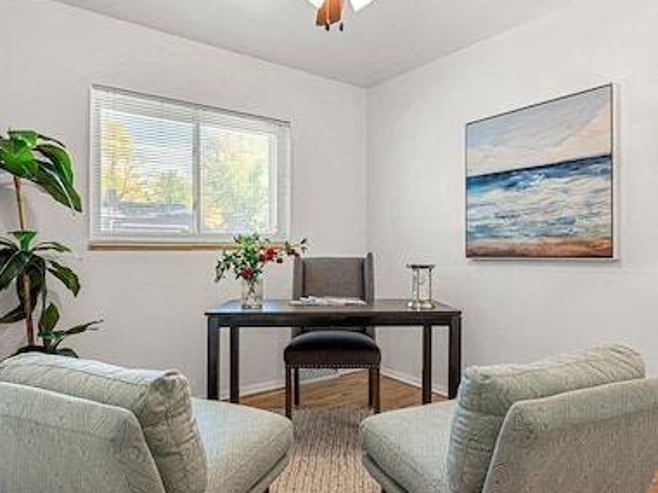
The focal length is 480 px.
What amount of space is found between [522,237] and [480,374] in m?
2.07

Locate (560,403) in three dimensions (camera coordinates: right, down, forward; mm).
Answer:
(539, 368, 1083)

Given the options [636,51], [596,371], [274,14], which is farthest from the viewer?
[274,14]

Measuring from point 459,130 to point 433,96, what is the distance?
0.40 m

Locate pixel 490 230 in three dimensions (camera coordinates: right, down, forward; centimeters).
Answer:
(110, -10, 319)

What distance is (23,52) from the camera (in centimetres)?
277

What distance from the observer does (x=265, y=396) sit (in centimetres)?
353

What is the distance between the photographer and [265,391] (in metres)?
3.65

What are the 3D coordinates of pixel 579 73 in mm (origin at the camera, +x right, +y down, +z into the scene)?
(1453, -999, 2753)

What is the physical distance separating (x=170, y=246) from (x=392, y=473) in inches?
89.6

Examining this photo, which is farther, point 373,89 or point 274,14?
point 373,89

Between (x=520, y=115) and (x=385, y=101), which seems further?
(x=385, y=101)

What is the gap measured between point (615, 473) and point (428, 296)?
4.97 ft

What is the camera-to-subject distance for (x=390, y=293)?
4027 mm

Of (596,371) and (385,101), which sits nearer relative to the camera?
(596,371)

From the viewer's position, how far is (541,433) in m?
1.05

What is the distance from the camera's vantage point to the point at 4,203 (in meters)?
2.67

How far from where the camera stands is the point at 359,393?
353 cm

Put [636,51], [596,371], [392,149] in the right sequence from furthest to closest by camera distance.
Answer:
1. [392,149]
2. [636,51]
3. [596,371]

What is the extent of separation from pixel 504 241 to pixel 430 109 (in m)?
1.24

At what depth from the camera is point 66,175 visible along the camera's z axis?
246cm

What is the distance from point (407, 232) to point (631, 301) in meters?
1.75

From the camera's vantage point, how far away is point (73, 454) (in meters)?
1.13
